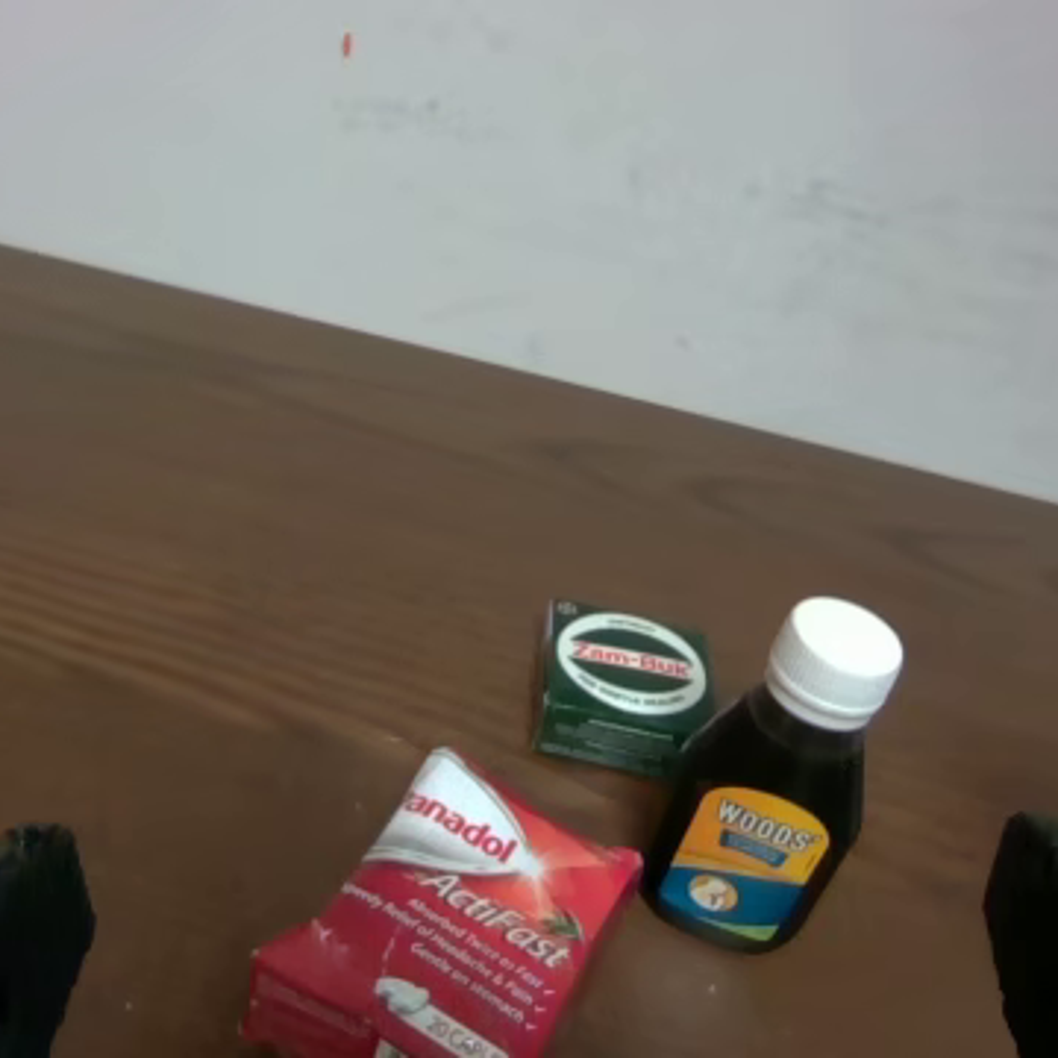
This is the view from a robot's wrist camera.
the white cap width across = 28 millimeters.
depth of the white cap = 230 millimeters.
